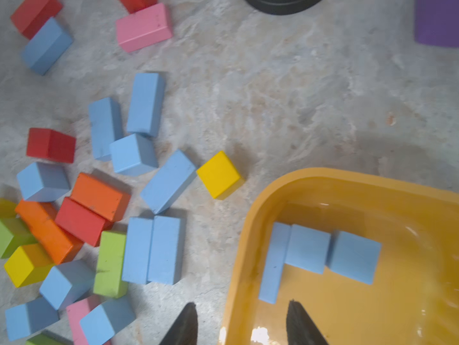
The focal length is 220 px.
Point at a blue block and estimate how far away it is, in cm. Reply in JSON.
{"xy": [50, 41], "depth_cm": 27.0}
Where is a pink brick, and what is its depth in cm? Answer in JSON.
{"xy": [145, 28], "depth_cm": 24.3}
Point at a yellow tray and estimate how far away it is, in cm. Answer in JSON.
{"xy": [447, 311], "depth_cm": 16.0}
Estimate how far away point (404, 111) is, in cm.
19.4
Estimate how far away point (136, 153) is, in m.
0.213
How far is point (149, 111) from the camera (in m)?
0.231
